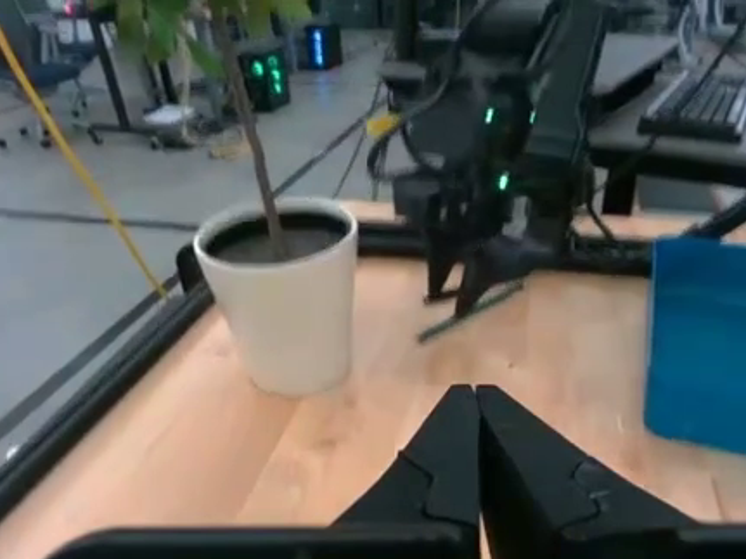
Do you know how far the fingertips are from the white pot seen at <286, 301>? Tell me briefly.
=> Measured from the fingertips, the white pot seen at <286, 301> is 337 millimetres away.
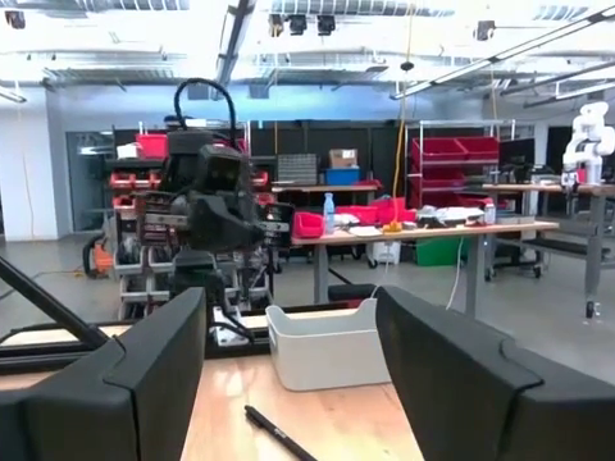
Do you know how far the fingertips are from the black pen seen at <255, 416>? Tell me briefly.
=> Measured from the fingertips, the black pen seen at <255, 416> is 434 millimetres away.
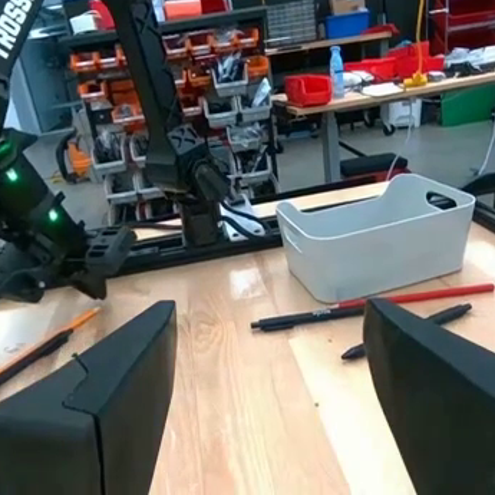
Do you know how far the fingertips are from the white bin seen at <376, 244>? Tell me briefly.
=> Measured from the fingertips, the white bin seen at <376, 244> is 389 millimetres away.
